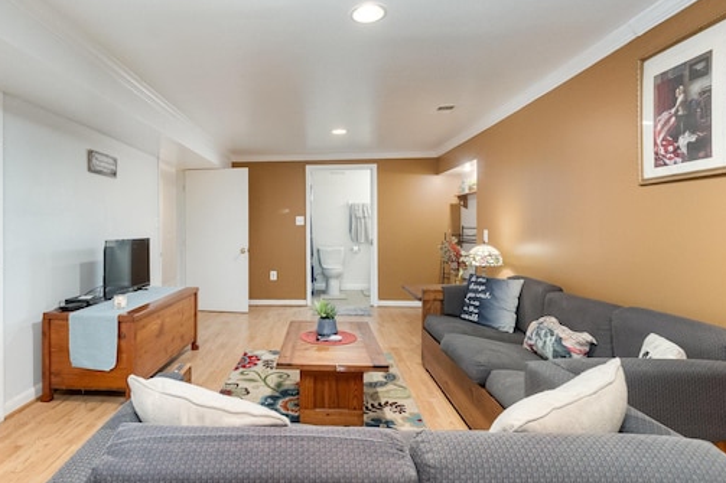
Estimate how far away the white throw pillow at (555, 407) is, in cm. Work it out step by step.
Opposite edges: (490, 431), (624, 372)
Real span ≈ 38.1 cm
Span in pixels = √((624 − 490)² + (431 − 372)²) = 146 px
Focal length ≈ 400 px
Depth = focal length × real span ÷ span in pixels = 400 × 38.1 ÷ 146 = 104.4 cm
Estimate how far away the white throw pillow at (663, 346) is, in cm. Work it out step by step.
Opposite edges: (638, 353), (687, 355)
Real span ≈ 20.8 cm
Span in pixels = √((687 − 638)² + (355 − 353)²) = 49 px
Depth = focal length × real span ÷ span in pixels = 400 × 20.8 ÷ 49 = 169.8 cm
